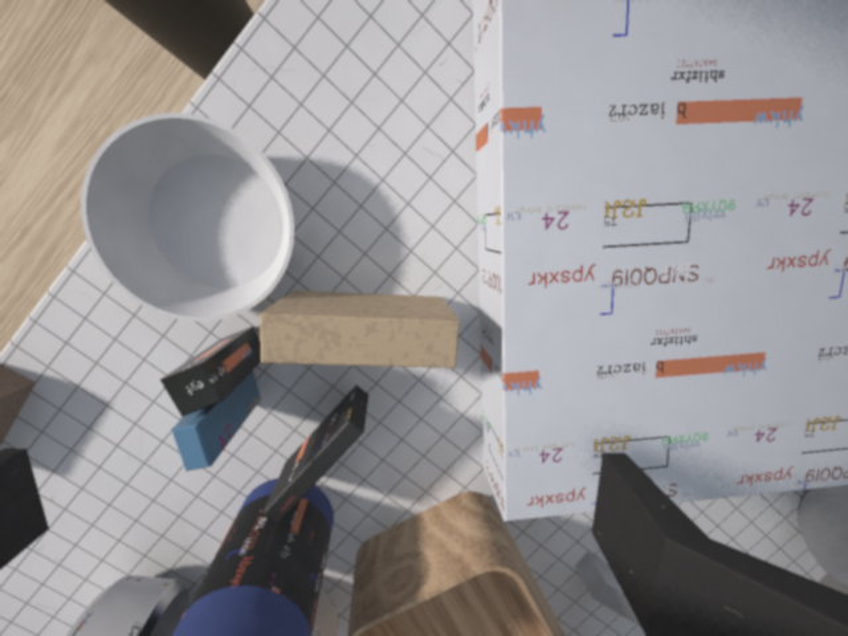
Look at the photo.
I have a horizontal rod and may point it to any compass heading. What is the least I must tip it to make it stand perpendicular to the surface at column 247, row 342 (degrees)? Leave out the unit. 0
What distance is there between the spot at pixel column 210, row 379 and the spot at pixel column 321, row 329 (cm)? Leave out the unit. 4.8
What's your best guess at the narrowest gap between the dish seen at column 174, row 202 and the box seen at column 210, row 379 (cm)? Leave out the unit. 1.1
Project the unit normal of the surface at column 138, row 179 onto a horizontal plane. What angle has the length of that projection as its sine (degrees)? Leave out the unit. 70
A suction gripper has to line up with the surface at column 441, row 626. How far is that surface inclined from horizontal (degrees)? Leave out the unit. 0
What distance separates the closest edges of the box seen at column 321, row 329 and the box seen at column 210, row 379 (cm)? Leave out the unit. 2.0
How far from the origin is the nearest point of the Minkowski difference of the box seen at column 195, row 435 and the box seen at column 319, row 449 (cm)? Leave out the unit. 3.4
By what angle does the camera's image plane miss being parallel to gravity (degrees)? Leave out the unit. 76
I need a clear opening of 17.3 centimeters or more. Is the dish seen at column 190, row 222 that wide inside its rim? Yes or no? no
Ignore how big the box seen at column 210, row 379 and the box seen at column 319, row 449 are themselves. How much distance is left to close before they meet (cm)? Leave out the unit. 4.7
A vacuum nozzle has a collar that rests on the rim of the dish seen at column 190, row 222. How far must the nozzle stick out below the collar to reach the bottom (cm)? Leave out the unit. 2.8
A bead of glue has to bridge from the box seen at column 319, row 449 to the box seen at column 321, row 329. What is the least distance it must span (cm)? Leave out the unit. 3.2
